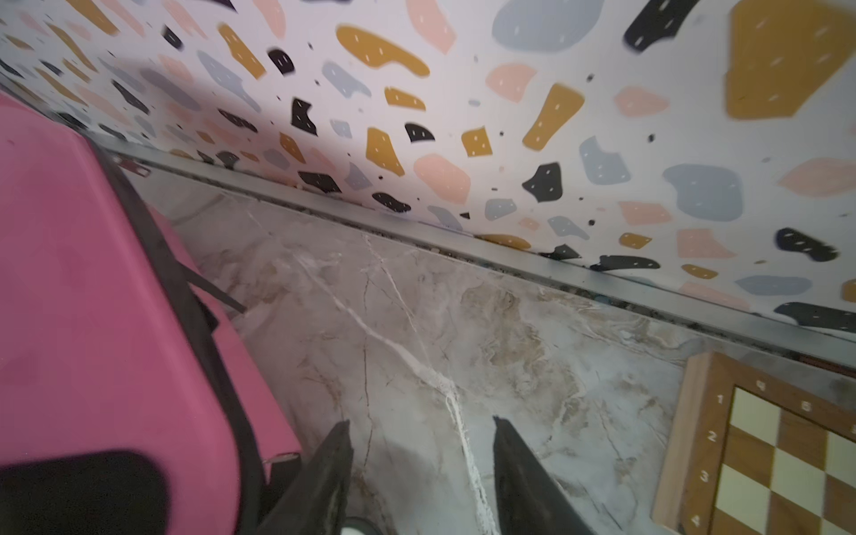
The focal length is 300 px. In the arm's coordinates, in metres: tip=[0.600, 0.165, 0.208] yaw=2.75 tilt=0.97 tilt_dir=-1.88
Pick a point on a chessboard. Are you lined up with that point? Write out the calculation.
Chessboard: pixel (759, 469)
Going straight down, the gripper lands at: (448, 441)
Offset right in the image ≈ 0.202 m
Offset up in the image ≈ -0.013 m
Image right, in the arm's axes = (cos(yaw), sin(yaw)) = (cos(2.75), sin(2.75)) = (-0.924, 0.382)
Image up, in the arm's axes = (-sin(yaw), cos(yaw)) = (-0.382, -0.924)
Move = offset right × image right + offset up × image up = 0.202 × (-0.924, 0.382) + (-0.013) × (-0.382, -0.924) = (-0.182, 0.089) m
Target = tip + move = (0.600, 0.165) + (-0.182, 0.089) = (0.418, 0.254) m
Length of the move = √((-0.182)² + 0.089²) = 0.203 m
Lined up (within 0.02 m)? 0.203 ≥ 0.02, so no
